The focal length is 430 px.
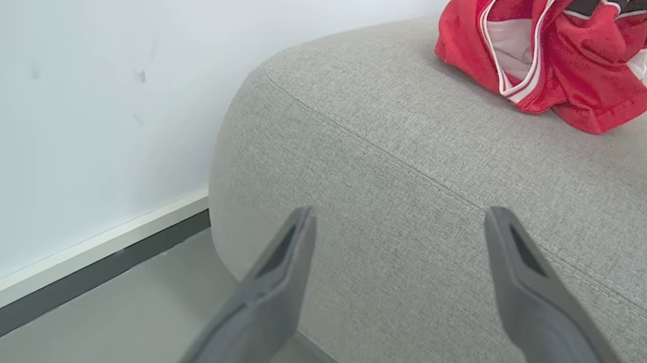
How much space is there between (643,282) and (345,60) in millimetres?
289

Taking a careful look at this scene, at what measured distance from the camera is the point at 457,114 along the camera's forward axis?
1.093 feet

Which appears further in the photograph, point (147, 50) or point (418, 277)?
point (147, 50)

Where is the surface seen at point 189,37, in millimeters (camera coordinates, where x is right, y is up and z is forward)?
(-137, 151, 481)

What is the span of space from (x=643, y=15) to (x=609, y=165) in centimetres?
12.9

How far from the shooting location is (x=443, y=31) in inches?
14.84

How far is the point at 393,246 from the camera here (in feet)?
1.020

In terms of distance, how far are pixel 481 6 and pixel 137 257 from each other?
49.5cm

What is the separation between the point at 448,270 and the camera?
0.289m

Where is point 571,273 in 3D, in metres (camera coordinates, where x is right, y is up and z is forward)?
(0.161, -0.060, 0.252)

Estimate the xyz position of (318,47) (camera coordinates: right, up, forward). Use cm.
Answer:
(-0.3, 12.1, 39.9)

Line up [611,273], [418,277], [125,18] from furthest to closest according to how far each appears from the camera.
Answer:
[125,18] → [418,277] → [611,273]

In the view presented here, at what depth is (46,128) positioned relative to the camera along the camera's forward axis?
1.391ft

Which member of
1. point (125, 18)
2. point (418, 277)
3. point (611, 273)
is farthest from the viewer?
point (125, 18)

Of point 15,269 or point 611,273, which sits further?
point 15,269

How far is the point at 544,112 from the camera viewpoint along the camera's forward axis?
1.132 ft

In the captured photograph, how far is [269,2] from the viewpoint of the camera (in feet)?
1.745

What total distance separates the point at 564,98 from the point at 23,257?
21.32 inches

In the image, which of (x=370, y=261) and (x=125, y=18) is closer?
(x=370, y=261)

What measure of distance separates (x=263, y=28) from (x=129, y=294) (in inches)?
14.25

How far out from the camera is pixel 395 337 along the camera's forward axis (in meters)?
0.328

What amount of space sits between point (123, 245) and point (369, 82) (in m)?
0.369

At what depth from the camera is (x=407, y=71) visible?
0.373m
